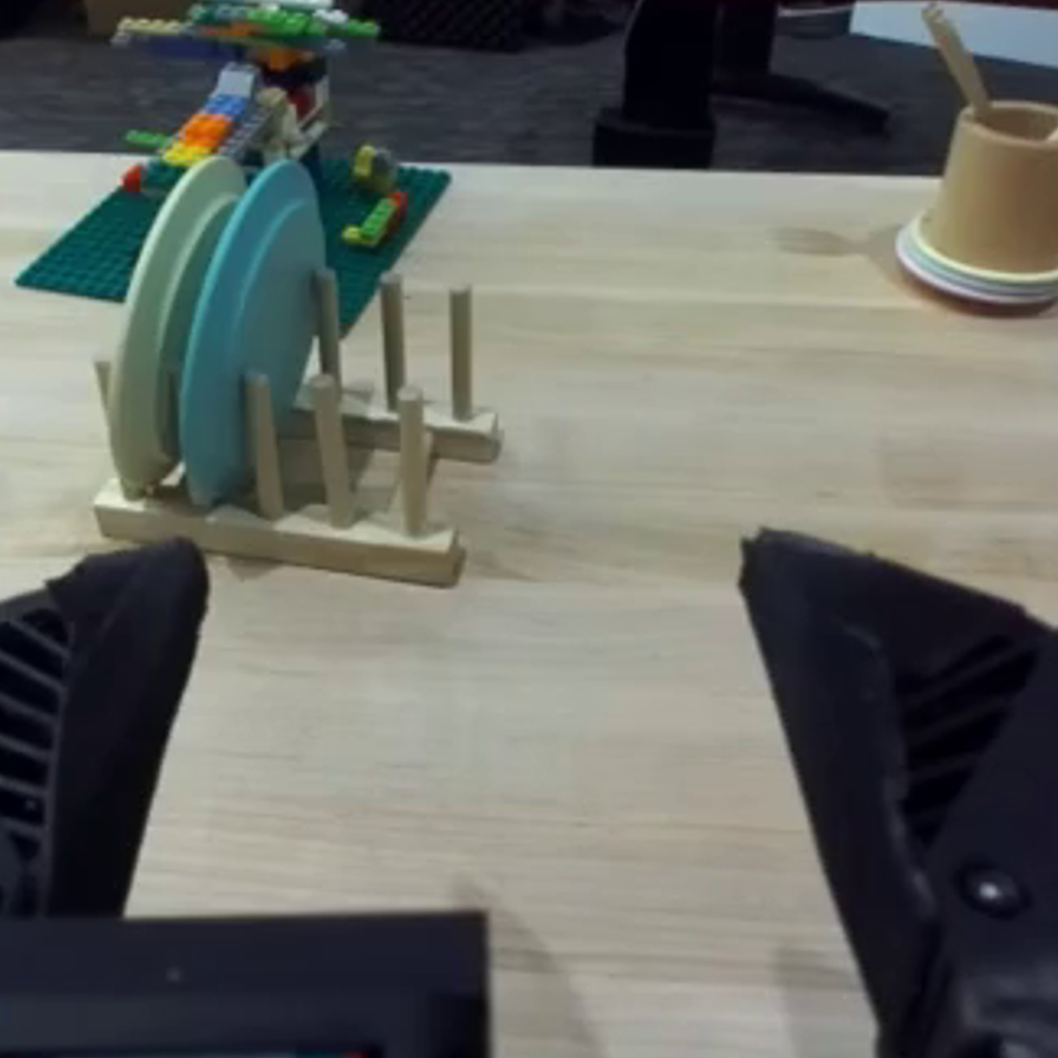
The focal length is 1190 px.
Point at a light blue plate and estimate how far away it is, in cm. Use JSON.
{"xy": [252, 327], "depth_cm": 36.7}
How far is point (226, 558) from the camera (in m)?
0.409
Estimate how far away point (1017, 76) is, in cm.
283.3
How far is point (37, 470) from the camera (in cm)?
44.7
